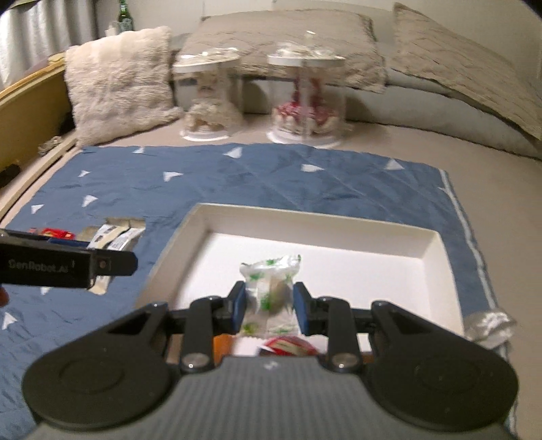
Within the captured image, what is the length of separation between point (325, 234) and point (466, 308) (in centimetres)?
22.5

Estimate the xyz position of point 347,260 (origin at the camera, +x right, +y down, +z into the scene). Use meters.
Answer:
(0.098, 0.039, 0.313)

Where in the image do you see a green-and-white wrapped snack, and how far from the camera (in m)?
(269, 288), 0.128 m

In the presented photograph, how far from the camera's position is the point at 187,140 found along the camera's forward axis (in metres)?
0.648

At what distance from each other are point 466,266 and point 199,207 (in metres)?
0.402

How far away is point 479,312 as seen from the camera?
22.6 cm

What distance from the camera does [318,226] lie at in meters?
0.315

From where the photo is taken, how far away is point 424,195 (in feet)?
1.308

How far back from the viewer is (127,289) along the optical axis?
296 millimetres

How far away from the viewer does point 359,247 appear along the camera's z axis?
0.319m

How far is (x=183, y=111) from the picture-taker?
774 mm

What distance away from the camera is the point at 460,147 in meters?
0.596

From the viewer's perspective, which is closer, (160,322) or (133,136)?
(160,322)

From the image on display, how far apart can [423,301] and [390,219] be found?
147 millimetres

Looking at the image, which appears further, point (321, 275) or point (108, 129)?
point (108, 129)

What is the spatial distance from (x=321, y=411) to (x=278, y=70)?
2.179 ft

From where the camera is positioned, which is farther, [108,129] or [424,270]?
[108,129]

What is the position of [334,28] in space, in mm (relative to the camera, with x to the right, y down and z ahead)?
(221, -713, 652)
